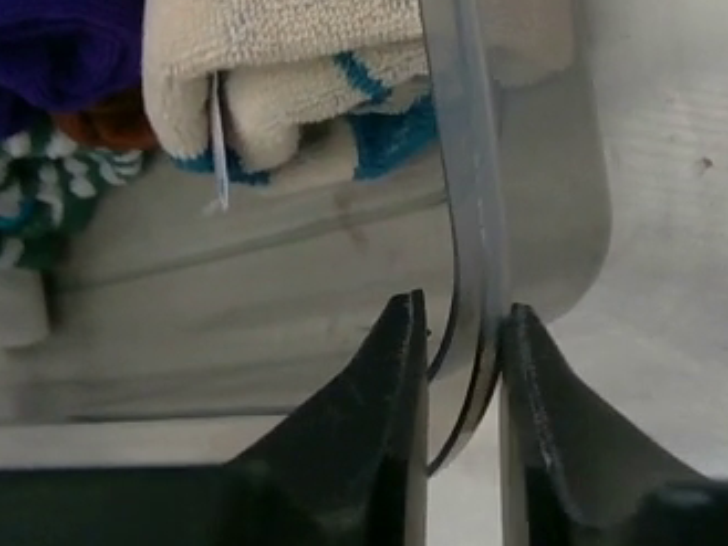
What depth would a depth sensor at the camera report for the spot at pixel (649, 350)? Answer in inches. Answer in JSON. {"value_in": 8.0}
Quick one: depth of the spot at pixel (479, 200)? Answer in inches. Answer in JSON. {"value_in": 5.3}
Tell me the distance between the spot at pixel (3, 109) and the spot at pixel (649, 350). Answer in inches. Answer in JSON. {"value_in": 6.6}
